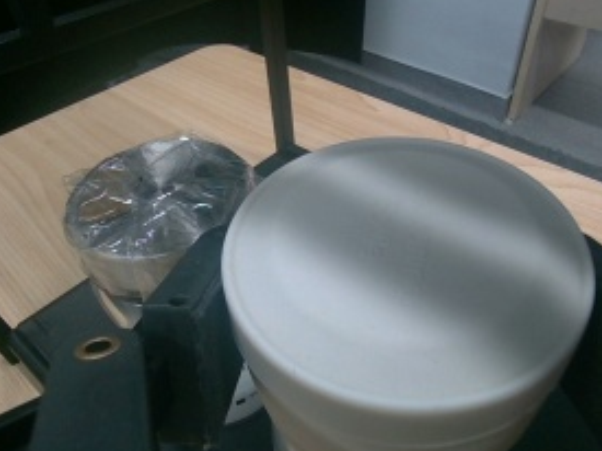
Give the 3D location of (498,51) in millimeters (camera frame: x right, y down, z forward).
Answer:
(622, -550, 1442)

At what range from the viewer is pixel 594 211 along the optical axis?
0.977ft

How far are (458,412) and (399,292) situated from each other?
19 millimetres

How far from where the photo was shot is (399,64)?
170.8cm

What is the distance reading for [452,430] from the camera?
62 mm

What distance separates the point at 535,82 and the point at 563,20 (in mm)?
295

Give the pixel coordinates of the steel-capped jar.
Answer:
(156,206)

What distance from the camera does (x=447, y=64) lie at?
1586 millimetres

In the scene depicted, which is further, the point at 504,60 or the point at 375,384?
the point at 504,60

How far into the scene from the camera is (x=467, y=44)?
58.85 inches

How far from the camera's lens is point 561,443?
18.5 centimetres

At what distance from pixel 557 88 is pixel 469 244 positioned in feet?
6.322

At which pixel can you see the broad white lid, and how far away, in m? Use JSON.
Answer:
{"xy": [410, 276], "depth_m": 0.074}

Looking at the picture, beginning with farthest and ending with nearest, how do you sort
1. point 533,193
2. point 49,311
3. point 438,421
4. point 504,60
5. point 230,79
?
point 504,60
point 230,79
point 49,311
point 533,193
point 438,421

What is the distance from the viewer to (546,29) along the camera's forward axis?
138.5 centimetres

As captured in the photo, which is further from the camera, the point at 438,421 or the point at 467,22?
the point at 467,22

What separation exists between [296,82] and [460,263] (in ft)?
1.399

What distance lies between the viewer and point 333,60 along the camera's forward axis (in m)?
1.771

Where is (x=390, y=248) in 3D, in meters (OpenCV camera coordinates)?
(0.015, 0.004, 0.079)
